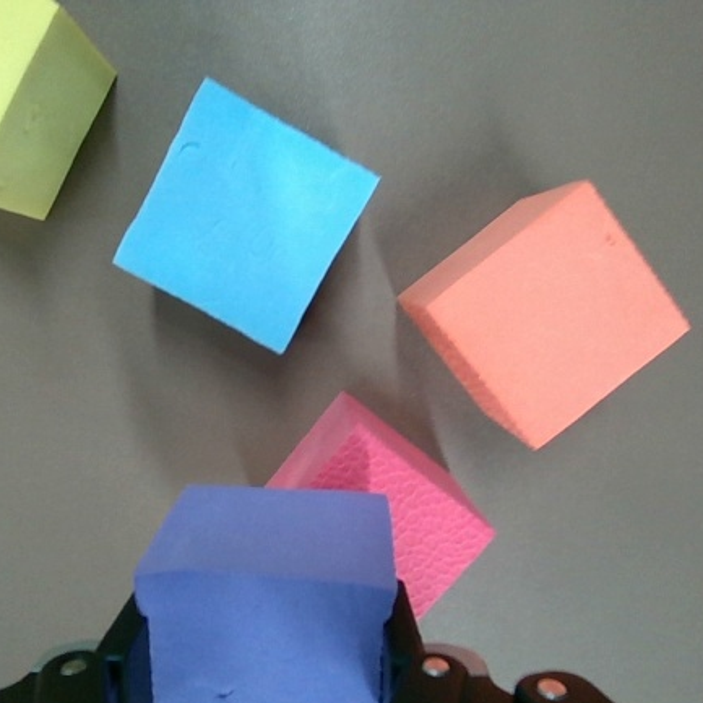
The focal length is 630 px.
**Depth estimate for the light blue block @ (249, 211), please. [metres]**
0.188 metres

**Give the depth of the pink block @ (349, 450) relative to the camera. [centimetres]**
20.0 centimetres

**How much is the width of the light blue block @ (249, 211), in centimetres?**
5.7 centimetres

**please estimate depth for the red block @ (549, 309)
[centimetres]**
19.5 centimetres

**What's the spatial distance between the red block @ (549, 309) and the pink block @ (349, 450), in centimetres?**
7.6 centimetres

